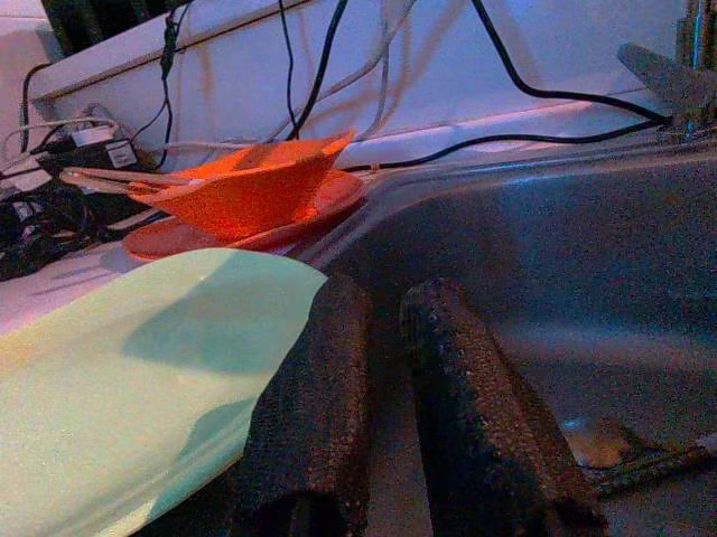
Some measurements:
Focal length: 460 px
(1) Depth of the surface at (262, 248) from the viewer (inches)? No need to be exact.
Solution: 13 inches
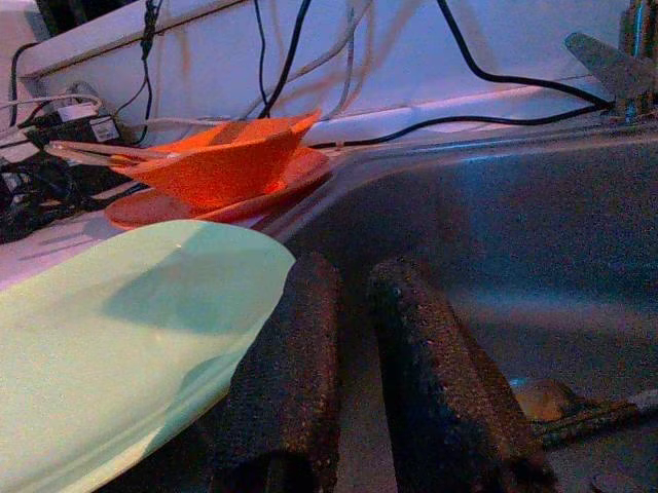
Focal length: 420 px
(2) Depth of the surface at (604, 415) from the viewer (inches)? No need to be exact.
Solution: 12 inches
